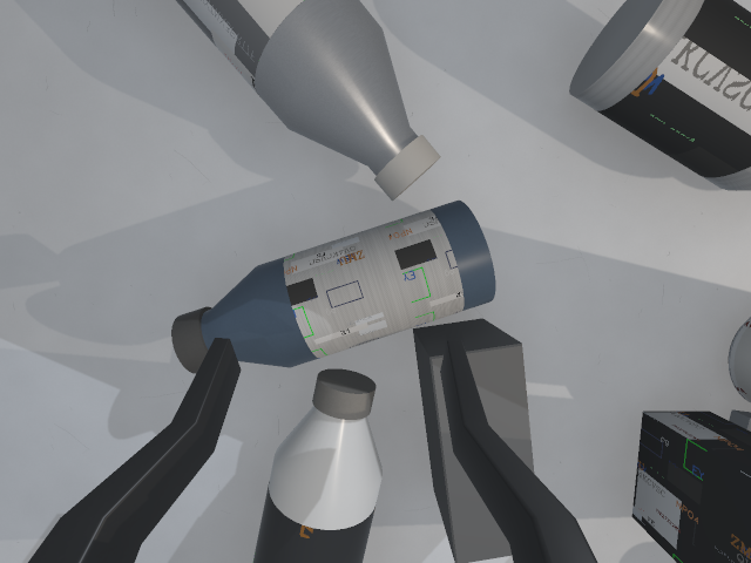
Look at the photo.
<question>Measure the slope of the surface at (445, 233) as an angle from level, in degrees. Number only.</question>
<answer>32</answer>
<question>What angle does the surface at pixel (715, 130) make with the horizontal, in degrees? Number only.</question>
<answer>56</answer>
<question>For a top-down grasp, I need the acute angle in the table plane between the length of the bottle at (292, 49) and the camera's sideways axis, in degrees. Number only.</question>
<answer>48</answer>
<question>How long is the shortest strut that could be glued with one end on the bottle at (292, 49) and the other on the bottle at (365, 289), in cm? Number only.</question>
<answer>0.9</answer>
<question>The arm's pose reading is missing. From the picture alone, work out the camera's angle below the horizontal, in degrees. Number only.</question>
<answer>83</answer>
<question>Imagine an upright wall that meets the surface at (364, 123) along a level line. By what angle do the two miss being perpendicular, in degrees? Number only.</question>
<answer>29</answer>
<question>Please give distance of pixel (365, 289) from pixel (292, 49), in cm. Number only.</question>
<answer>9.6</answer>
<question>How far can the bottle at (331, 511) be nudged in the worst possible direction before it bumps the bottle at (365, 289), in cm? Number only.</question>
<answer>0.8</answer>
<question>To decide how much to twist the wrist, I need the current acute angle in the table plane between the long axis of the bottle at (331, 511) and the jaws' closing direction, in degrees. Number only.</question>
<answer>79</answer>
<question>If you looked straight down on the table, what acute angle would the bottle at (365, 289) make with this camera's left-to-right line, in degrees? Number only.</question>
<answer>18</answer>
